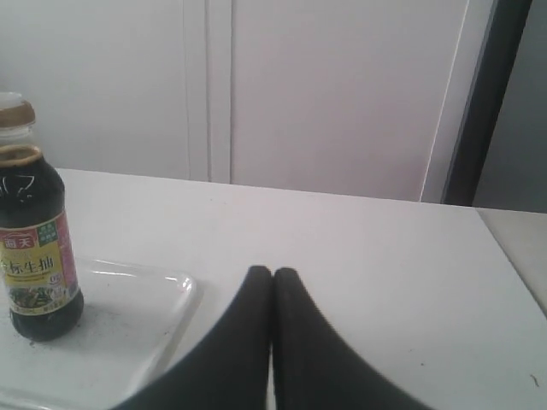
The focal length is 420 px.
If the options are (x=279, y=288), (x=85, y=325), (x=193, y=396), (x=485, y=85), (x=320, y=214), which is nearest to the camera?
(x=193, y=396)

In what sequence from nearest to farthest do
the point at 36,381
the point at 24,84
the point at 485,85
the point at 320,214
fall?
1. the point at 36,381
2. the point at 320,214
3. the point at 485,85
4. the point at 24,84

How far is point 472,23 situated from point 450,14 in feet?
0.154

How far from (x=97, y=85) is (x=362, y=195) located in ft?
2.176

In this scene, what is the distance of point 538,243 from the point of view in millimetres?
633

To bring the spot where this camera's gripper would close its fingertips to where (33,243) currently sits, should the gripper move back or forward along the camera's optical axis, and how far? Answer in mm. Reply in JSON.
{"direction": "forward", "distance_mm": 245}

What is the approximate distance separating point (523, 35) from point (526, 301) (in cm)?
58.8

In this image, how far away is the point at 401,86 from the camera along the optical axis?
2.911 ft

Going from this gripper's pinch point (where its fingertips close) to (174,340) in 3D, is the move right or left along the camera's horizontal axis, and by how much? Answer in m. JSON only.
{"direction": "left", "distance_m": 0.096}

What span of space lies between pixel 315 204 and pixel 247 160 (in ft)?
1.122

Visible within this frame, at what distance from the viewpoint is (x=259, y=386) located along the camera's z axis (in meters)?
0.065

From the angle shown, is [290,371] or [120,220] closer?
[290,371]

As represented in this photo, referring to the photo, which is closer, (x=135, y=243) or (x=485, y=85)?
(x=135, y=243)

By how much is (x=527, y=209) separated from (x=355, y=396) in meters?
1.127

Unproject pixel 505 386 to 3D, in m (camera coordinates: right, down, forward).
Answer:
(0.216, 0.184, 0.393)

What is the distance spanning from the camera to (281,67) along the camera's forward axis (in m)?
0.887

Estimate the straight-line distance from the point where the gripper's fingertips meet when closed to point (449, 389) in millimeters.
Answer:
346

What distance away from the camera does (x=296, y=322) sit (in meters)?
0.086

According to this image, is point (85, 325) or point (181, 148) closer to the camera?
point (85, 325)

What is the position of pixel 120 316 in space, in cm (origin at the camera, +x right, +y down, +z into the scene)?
(-15.8, 13.4, 44.2)

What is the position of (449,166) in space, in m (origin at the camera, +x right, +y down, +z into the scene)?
(0.404, -0.047, 0.963)

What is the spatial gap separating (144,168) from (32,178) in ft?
2.293

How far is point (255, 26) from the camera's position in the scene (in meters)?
0.857

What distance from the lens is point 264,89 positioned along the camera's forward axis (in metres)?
0.912

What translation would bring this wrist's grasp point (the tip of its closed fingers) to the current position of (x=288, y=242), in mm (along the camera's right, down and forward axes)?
(23, 44, 467)

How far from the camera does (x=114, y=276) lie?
49.7 cm

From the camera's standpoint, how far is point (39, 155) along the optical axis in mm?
363
